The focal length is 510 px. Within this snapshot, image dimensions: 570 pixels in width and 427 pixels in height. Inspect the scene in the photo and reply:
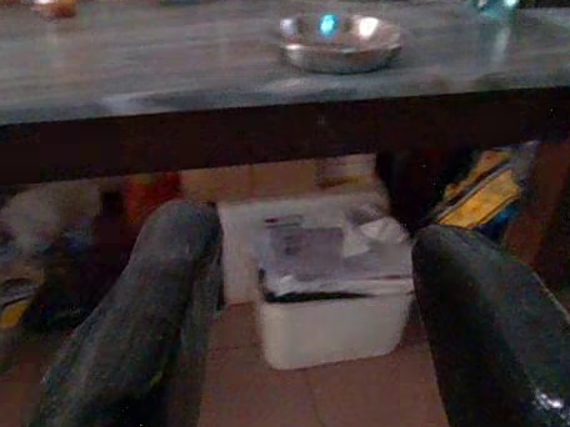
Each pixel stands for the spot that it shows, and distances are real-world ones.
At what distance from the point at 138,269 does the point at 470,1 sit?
0.875m

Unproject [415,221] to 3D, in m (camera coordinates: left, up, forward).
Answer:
(-0.304, -0.018, 1.187)

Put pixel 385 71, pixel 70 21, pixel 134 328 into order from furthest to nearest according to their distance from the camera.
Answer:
pixel 70 21
pixel 385 71
pixel 134 328

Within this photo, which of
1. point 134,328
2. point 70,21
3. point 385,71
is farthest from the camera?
point 70,21

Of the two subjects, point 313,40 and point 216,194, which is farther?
point 216,194

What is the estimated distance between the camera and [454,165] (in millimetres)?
1079

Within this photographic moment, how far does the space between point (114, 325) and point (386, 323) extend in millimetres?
1001

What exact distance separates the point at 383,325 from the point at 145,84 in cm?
72.9

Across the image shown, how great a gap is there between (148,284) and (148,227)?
2.2cm

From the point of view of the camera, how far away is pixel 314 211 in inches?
41.96

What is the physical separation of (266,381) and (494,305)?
3.350ft

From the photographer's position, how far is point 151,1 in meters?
0.799

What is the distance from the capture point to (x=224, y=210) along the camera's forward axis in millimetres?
1040

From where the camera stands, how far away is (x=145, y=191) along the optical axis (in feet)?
3.486

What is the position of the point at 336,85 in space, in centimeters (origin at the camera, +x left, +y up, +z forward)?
(-4.9, 12.1, 47.5)

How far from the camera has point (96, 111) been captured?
0.436 meters

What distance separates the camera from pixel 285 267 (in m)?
0.942

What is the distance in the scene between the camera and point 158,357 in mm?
62

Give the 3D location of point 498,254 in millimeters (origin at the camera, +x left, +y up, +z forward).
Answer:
(-36, -7, 85)

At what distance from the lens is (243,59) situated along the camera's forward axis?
53.8 cm

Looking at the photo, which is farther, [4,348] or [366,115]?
[4,348]

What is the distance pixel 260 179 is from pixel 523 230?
0.520 m
